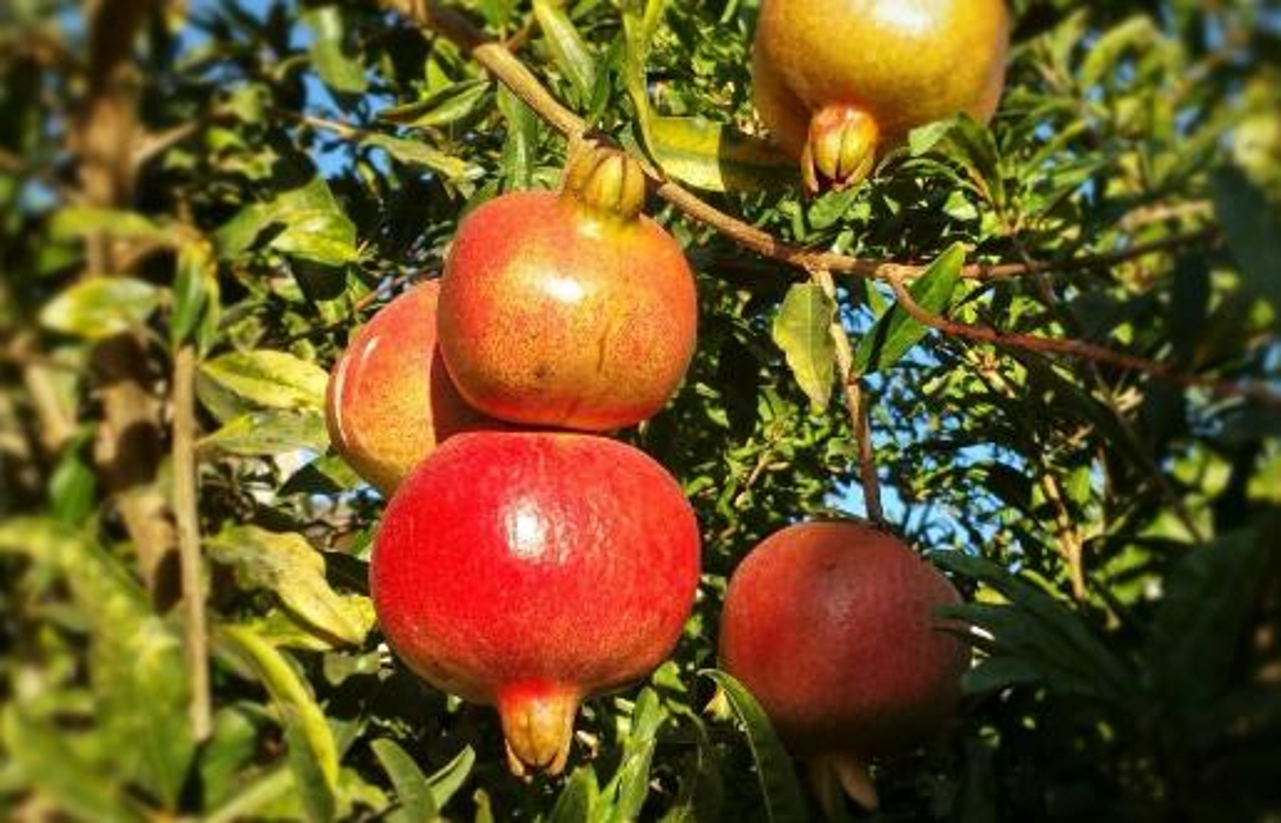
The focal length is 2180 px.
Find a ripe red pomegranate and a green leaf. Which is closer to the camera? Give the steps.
Ripe red pomegranate: pixel (536, 575), depth ≈ 65.7 cm
Green leaf: pixel (1043, 630), depth ≈ 57.5 cm
Depths: 57.5 < 65.7
Closer: green leaf
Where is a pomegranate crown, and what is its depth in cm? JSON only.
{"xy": [605, 182], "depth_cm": 68.5}
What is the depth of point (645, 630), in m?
0.678
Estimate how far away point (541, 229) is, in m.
0.695
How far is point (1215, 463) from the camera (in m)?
0.513
